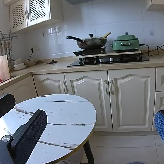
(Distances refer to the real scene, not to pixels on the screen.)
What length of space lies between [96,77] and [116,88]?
19.2 centimetres

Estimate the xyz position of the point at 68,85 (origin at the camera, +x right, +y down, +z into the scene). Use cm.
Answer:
(-12.9, 3.5, 118.3)

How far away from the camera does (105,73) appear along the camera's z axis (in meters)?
1.028

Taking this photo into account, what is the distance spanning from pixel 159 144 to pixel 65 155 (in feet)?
3.465

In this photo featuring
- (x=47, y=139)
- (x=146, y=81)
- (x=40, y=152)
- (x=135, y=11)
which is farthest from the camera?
(x=135, y=11)

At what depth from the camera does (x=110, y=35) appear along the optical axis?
1.401 meters

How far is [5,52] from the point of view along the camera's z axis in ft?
4.812

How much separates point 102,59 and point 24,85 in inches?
31.23

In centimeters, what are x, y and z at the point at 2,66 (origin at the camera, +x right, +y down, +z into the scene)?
(-83.0, -13.9, 114.7)

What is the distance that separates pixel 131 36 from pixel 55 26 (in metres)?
1.054

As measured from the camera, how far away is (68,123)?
0.501 m

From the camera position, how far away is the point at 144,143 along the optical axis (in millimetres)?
1033

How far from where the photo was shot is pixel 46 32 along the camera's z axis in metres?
1.662

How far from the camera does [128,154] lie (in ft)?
3.193

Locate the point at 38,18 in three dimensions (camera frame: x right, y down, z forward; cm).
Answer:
(-52.5, -73.0, 131.8)

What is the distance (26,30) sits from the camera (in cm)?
160.3

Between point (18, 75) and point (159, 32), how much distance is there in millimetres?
1594

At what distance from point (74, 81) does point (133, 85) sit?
0.505m

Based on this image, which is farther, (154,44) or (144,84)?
(154,44)

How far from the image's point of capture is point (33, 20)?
1.353 metres

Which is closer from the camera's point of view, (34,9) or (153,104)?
(153,104)

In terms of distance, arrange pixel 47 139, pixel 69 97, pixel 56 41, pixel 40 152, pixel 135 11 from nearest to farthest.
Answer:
pixel 40 152 → pixel 47 139 → pixel 69 97 → pixel 135 11 → pixel 56 41

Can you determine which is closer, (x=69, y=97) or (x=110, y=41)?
(x=69, y=97)
